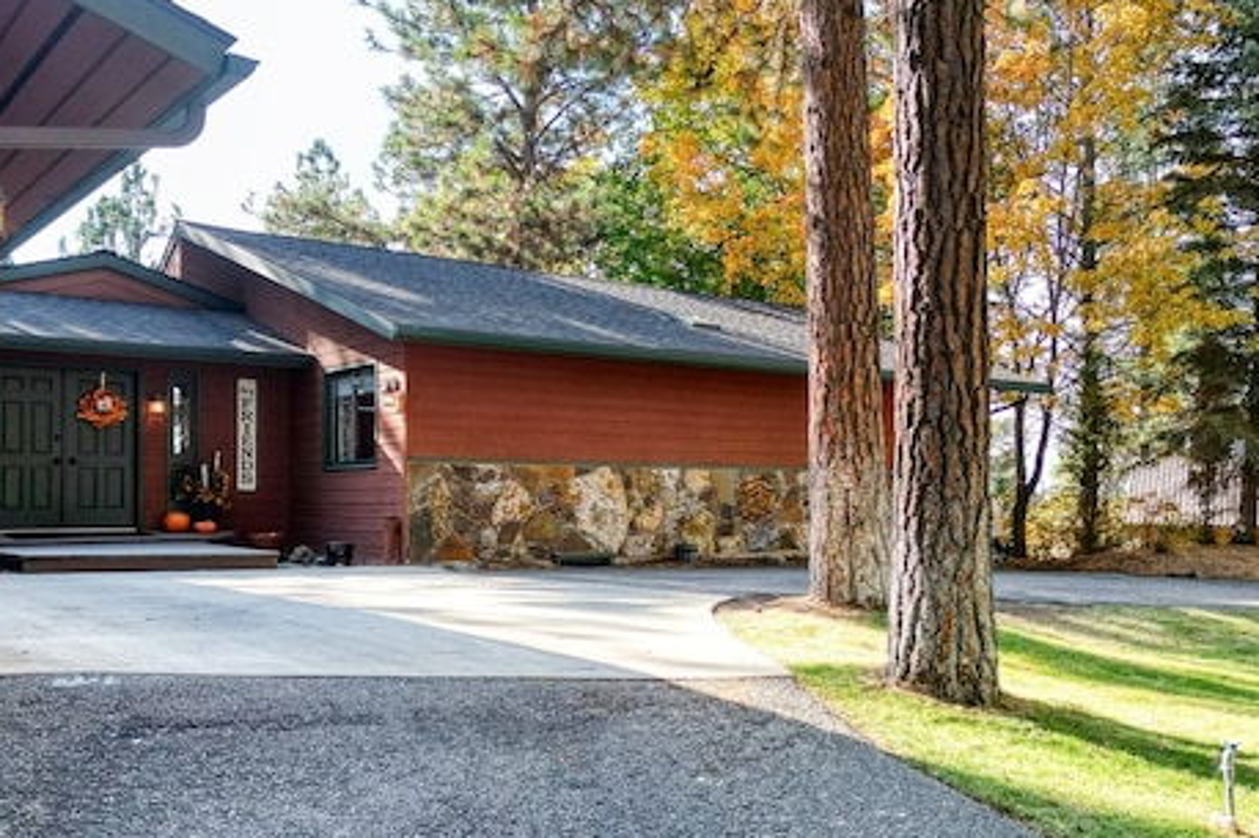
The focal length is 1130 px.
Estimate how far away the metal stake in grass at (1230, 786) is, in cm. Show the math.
Edges: (1230, 740), (1228, 829)
Physical size ≈ 27.7 cm
Size in pixels = √((1230 - 1228)² + (829 - 740)²) = 89 px
Depth = focal length · physical size / size in pixels = 1130 · 27.7 / 89 = 351.7 cm
